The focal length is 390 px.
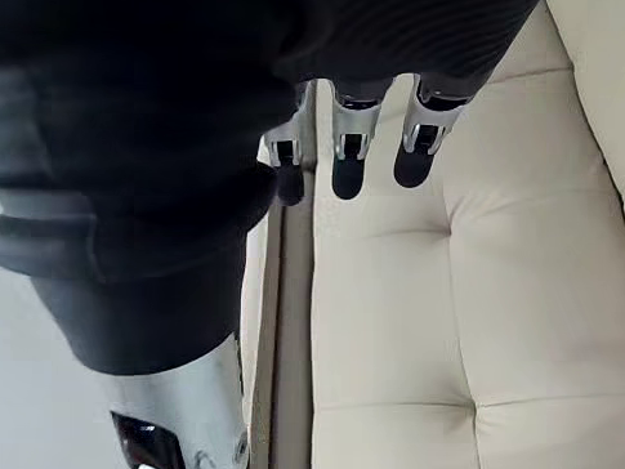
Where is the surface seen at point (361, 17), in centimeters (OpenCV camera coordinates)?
(0.8, -3.5, 6.8)

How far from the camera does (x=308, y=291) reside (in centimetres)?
55.9

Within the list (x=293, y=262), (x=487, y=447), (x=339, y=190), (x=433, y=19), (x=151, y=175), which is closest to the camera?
(x=151, y=175)

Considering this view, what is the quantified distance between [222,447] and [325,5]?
0.08m

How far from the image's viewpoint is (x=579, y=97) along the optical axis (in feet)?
1.60

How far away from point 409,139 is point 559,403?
0.31m

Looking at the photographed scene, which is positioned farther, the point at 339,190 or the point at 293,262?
the point at 293,262

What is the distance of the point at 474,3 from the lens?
0.237 feet

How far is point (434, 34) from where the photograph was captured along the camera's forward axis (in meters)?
0.08

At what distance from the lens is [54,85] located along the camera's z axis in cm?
4.6

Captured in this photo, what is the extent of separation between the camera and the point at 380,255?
1.676 feet

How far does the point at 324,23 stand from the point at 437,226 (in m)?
0.46

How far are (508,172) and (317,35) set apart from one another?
0.48m

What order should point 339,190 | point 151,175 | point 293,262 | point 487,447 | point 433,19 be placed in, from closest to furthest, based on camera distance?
point 151,175 → point 433,19 → point 339,190 → point 487,447 → point 293,262

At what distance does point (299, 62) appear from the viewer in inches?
2.67

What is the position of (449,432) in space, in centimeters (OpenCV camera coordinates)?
(13.1, 19.0, 36.5)

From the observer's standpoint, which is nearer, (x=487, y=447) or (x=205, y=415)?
(x=205, y=415)

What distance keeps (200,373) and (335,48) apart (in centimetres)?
6.2

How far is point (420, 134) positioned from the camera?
0.16m

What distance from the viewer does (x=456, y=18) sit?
74 mm

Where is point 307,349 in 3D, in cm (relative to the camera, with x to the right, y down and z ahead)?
(-0.7, 15.5, 50.9)

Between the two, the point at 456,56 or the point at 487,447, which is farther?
the point at 487,447

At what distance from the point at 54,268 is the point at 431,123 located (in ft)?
0.44
